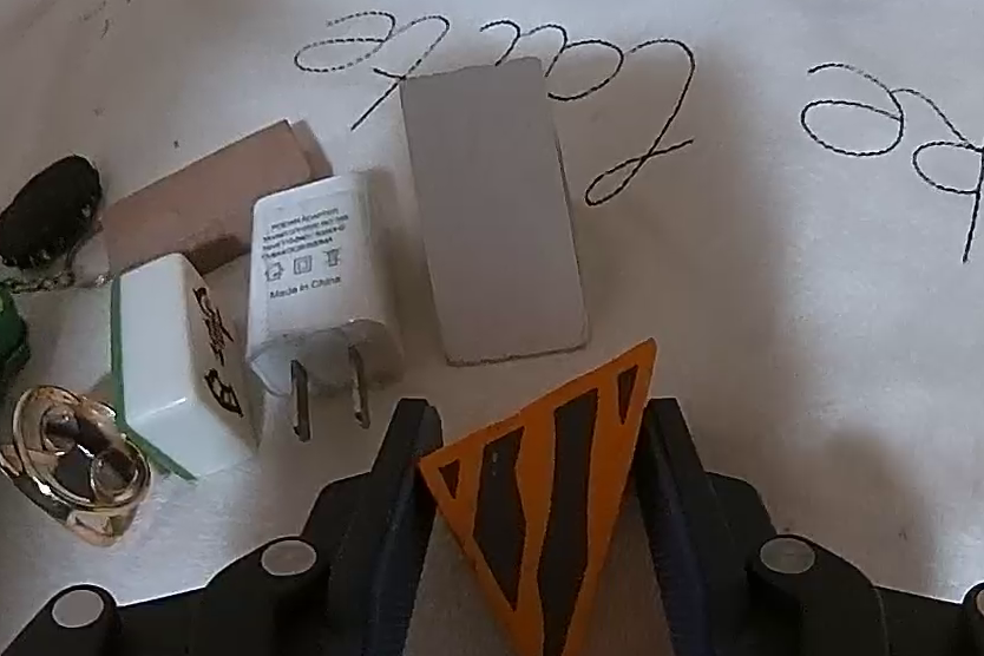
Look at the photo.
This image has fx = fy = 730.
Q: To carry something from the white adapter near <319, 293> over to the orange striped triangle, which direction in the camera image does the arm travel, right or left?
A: Right.
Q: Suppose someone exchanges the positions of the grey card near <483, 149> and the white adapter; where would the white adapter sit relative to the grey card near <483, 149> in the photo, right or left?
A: Right.
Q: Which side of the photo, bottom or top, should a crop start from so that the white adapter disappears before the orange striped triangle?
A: Top.
